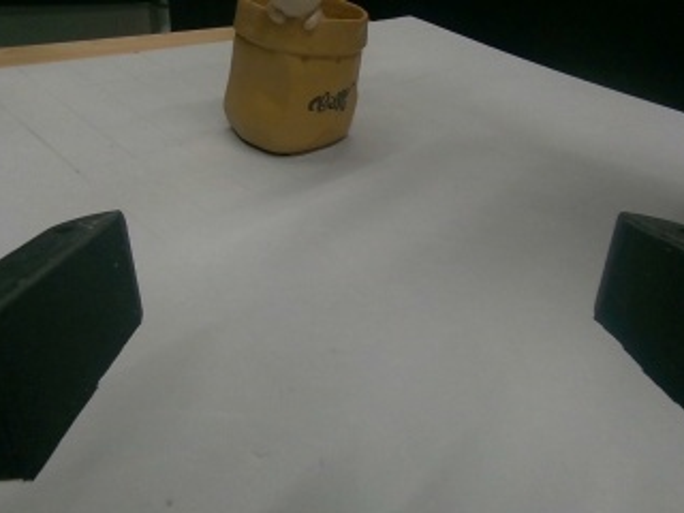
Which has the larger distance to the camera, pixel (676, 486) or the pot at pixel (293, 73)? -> the pot at pixel (293, 73)
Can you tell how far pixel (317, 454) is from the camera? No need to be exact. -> 14 centimetres
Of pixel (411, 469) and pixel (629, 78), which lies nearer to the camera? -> pixel (411, 469)
